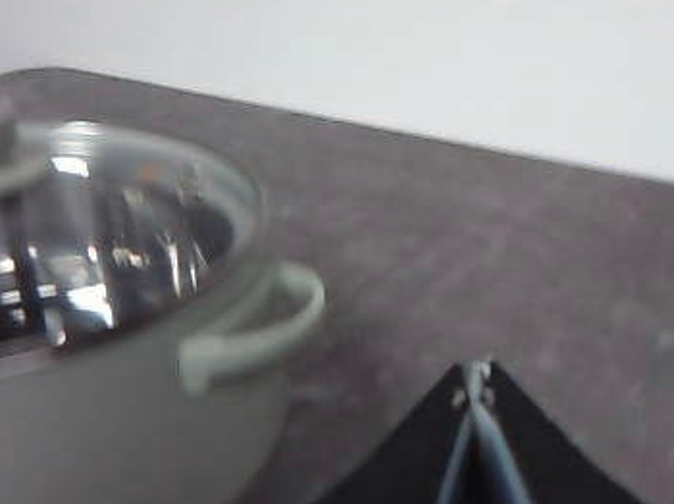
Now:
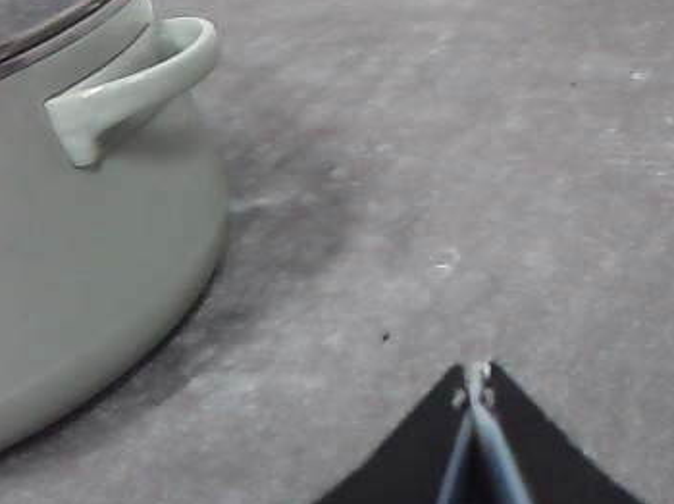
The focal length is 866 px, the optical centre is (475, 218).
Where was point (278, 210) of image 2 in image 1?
[323, 406]
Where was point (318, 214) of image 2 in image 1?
[360, 419]
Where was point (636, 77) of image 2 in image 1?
[663, 339]
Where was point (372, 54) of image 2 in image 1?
[429, 249]
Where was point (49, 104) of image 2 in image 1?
[181, 347]
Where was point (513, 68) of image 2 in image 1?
[554, 298]
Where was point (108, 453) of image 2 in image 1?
out of view
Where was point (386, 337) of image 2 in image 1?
out of view
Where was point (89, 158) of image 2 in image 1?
[200, 393]
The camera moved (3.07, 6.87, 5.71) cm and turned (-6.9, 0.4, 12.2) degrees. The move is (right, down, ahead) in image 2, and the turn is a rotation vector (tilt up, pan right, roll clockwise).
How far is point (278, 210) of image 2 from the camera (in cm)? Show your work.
Match in image 1: (323, 406)
Lens distortion: small
Corrected for the turn = (323, 406) rotated by (6.9, -0.4, -12.2) degrees = (351, 328)
Disparity in y = 328 - 210 = 118 px
Pixels from centre = 328 - 218 = 110 px
Depth = (focal length × move down - pixels from centre × move ahead) / disparity = (866 × 6.87 - 110 × 5.71) / 118 = (5949.42 - 628.1) / 118 = 5321.32 / 118 = 45.1 cm
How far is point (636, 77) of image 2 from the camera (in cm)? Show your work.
Match in image 1: (663, 339)
Lens distortion: small
Corrected for the turn = (663, 339) rotated by (6.9, -0.4, -12.2) degrees = (666, 193)
Disparity in y = 193 - 77 = 116 px
Pixels from centre = 193 - 218 = -25 px
Depth = (focal length × move down - pixels from centre × move ahead) / disparity = (866 × 6.87 - (-25) × 5.71) / 116 = (5949.42 - (-142.75)) / 116 = 6092.17 / 116 = 52.5 cm
